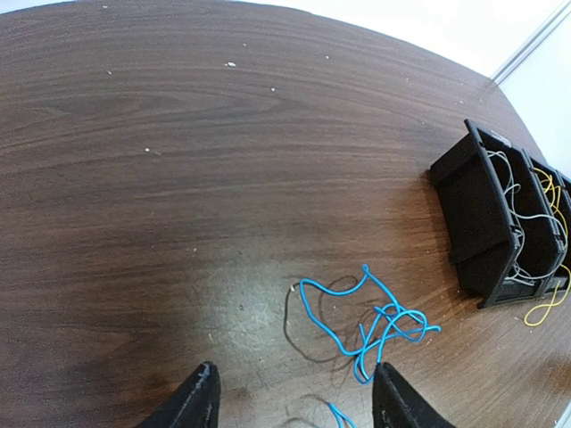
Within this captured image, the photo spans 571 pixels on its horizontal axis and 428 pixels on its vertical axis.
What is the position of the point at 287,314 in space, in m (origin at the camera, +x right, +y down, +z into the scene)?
(-0.004, 0.062, 0.196)

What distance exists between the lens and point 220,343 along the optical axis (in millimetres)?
173

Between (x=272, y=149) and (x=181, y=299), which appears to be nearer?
(x=181, y=299)

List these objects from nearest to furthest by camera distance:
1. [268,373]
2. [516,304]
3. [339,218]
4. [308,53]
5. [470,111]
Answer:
[268,373], [339,218], [516,304], [308,53], [470,111]

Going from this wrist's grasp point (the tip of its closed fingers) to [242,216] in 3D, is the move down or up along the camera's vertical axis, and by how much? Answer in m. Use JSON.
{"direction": "up", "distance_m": 0.058}

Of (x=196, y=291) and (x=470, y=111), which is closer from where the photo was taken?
(x=196, y=291)

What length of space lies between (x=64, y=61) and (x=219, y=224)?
25.0 centimetres

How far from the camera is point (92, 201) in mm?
179

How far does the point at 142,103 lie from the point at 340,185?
0.191m

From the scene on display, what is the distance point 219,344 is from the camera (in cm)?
17.3

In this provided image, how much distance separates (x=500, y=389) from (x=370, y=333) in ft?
0.631

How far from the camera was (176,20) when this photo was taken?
29.3cm

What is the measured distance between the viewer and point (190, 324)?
0.172 metres

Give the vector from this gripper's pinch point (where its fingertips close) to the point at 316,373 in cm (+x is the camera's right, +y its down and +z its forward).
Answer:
(1.4, 4.8, 9.1)

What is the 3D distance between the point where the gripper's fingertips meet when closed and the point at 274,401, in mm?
97

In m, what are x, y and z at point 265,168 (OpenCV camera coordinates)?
(-0.023, -0.044, 0.240)

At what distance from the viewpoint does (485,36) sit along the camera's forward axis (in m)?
0.525

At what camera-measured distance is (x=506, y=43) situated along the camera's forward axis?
0.547 metres

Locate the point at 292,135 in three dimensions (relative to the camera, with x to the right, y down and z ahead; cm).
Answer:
(-0.1, -8.1, 26.7)

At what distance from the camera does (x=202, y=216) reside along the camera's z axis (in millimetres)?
205

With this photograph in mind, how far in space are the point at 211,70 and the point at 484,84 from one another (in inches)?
26.00

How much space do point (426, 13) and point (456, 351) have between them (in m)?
0.600

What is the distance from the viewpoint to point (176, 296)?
0.176 metres

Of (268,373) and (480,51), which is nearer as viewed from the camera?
(268,373)

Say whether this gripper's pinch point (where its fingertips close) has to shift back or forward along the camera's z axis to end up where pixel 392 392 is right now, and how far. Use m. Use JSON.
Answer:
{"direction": "back", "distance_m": 0.022}

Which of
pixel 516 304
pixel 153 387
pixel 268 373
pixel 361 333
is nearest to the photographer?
pixel 153 387

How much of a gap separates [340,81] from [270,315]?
283 mm
